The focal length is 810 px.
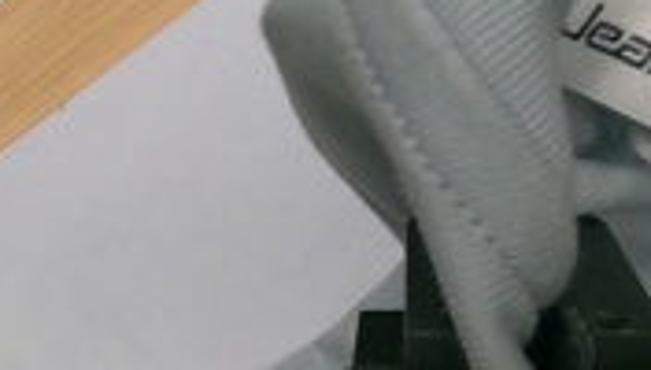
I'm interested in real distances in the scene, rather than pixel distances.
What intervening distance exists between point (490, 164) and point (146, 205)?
321 mm

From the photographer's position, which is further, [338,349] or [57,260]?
[57,260]

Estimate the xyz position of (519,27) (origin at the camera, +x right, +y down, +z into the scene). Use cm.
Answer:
(2.0, -1.6, 8.0)

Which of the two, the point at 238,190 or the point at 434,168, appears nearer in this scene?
the point at 434,168

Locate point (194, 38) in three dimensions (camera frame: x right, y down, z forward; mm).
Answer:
(-64, -72, 412)

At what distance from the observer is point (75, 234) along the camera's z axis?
1.265ft

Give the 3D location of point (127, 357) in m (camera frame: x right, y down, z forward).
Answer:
(-0.086, 0.076, 0.361)

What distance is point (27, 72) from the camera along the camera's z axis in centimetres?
44.6

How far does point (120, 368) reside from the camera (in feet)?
1.179

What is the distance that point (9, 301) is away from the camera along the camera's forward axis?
1.245 ft

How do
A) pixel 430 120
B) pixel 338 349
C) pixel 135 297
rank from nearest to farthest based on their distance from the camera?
pixel 430 120 < pixel 338 349 < pixel 135 297

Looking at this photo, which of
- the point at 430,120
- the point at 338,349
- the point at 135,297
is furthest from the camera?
the point at 135,297

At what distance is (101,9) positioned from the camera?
0.453m

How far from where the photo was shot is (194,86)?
1.320 ft

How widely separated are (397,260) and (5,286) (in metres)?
0.180

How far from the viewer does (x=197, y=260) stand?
37.1cm

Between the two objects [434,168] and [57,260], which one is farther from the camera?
[57,260]

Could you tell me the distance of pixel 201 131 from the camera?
393mm

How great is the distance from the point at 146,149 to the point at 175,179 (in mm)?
22

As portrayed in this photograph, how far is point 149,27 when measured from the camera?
0.443 meters

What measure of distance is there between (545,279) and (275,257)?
0.287 metres

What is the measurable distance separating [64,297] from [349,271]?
13.0 centimetres
